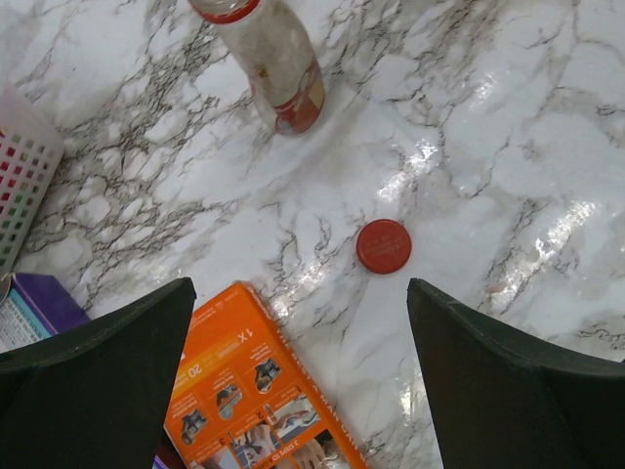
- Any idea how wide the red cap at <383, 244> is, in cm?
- About 3.9 cm.
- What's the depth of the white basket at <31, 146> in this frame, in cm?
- It's 27.9 cm away.
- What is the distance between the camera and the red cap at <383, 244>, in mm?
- About 274 mm.
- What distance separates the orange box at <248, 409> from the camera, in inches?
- Close to 10.1 in.
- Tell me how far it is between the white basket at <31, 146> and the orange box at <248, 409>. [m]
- approx 0.247 m
